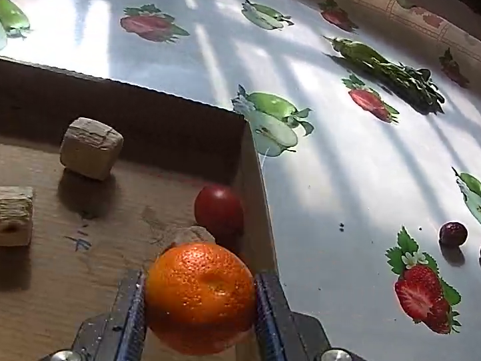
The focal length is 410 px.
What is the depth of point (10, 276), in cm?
18.4
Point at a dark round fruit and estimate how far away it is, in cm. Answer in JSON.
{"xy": [452, 235], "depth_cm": 29.7}
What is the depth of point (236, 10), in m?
0.514
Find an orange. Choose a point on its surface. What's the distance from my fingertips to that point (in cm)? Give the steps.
Where the fingertips would meet: pixel (200, 280), depth ≈ 13.1 cm
Orange: pixel (200, 289), depth ≈ 10.3 cm
Forward = object depth - fingertip depth = 10.3 - 13.1 = -2.8 cm
Right of the fingertips ≈ 0.0 cm
Down from the fingertips ≈ -0.5 cm
Straight-line distance = √(forward² + right² + down²) = √((-2.8)² + 0.0² + (-0.5)²) = 2.8 cm
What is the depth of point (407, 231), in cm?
30.4
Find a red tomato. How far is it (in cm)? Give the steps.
Location: (219, 210)
Edge pixels: (194, 211), (243, 211)
Size in pixels = 243 - 194 = 49 px
True size ≈ 2.8 cm
Distance from the camera = focal length · true size / size in pixels = 410 · 2.8 / 49 = 23.4 cm
